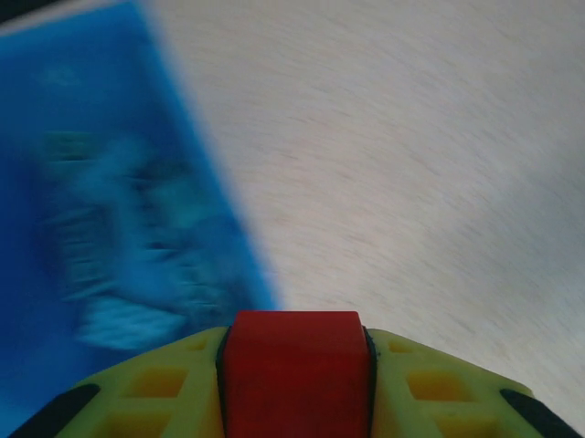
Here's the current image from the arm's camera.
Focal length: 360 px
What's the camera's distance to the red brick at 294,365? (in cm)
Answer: ~7.5 centimeters
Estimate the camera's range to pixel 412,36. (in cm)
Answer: ~37.9 centimeters
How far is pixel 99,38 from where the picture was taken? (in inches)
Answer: ~9.2 inches
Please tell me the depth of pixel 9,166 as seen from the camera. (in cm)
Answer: ~26.9 centimeters
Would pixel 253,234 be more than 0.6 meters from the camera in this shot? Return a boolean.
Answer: false
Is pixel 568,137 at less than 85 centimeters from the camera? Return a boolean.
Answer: true
